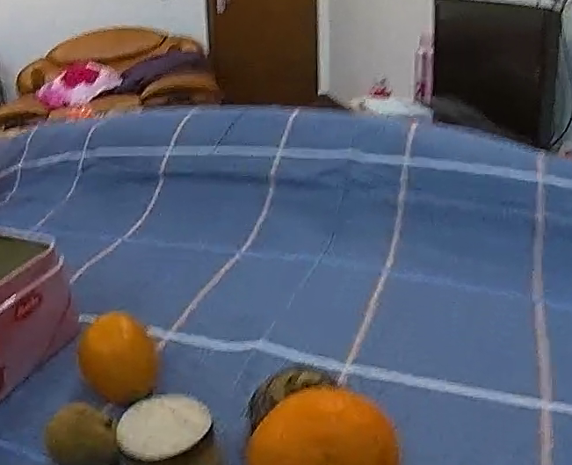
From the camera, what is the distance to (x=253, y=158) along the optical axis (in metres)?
0.383

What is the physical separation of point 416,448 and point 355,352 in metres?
0.063

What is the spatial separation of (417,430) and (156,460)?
0.331 ft

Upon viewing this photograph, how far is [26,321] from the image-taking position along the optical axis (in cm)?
22.5

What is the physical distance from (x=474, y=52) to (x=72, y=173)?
1.642 m

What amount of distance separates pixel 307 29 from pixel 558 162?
420.4cm

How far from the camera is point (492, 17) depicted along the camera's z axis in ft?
5.194

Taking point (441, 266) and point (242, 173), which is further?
point (242, 173)

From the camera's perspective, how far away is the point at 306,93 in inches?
173.56

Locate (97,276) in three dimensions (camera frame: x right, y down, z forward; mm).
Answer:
(-114, 23, 314)

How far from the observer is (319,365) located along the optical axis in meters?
0.230

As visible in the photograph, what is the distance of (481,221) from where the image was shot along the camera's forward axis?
0.322 meters

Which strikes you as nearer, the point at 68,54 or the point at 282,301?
the point at 282,301

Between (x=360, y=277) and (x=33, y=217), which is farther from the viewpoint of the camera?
(x=33, y=217)

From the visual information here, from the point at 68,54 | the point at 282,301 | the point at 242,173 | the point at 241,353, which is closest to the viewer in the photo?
the point at 241,353

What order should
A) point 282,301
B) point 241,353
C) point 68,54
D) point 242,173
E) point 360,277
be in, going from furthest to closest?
1. point 68,54
2. point 242,173
3. point 360,277
4. point 282,301
5. point 241,353

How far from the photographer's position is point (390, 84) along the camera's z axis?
3010mm

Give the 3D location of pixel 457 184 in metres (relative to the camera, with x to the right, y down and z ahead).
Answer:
(0.108, -0.034, 0.335)

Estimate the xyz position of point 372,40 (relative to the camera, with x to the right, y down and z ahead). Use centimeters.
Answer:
(52.8, -122.3, 321.7)

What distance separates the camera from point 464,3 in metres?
1.738

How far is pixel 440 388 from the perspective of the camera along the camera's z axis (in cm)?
21.5

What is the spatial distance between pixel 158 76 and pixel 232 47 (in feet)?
3.204

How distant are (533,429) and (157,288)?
206 millimetres
